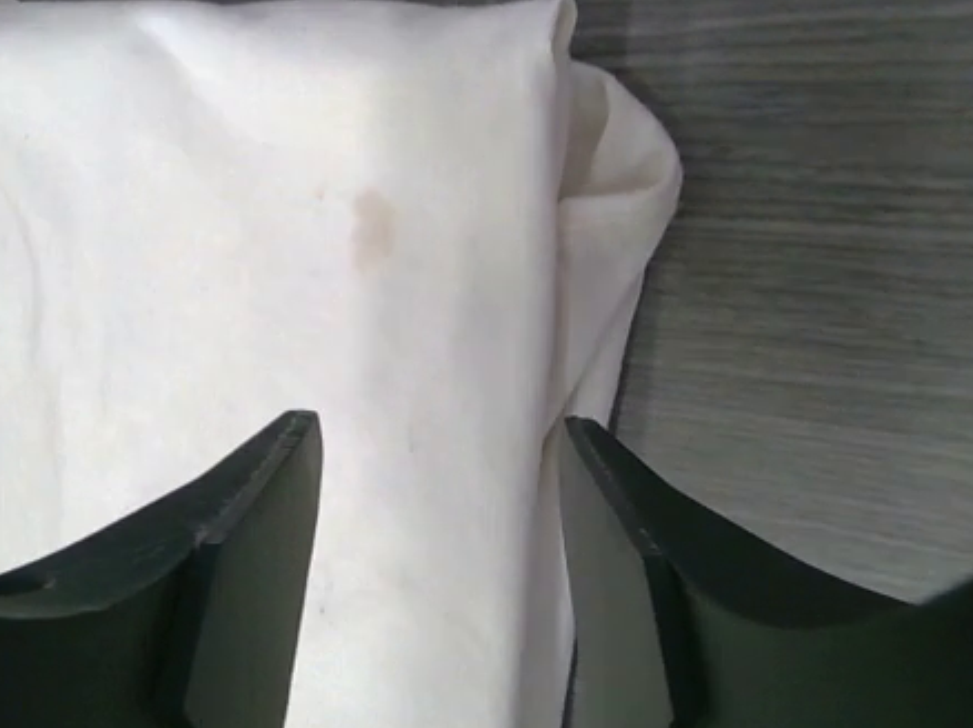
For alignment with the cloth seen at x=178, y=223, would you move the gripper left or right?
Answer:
Left.
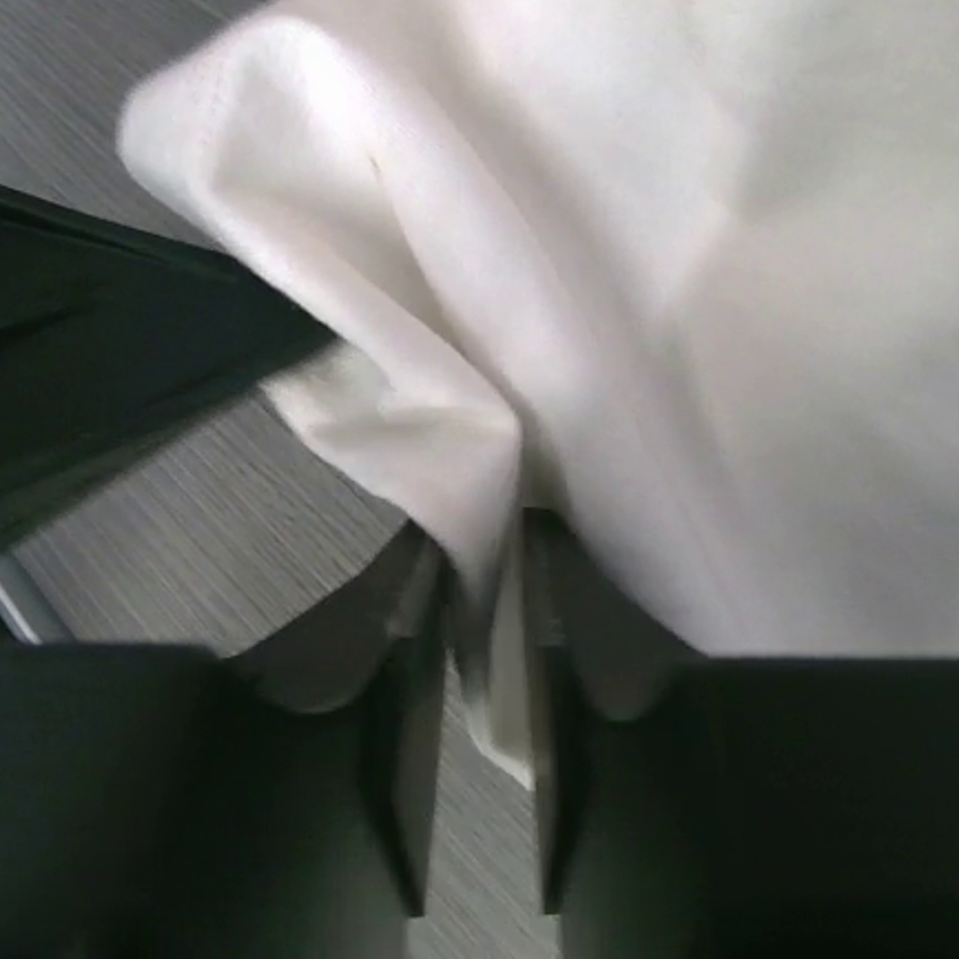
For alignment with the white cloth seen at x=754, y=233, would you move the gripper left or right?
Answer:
Right.
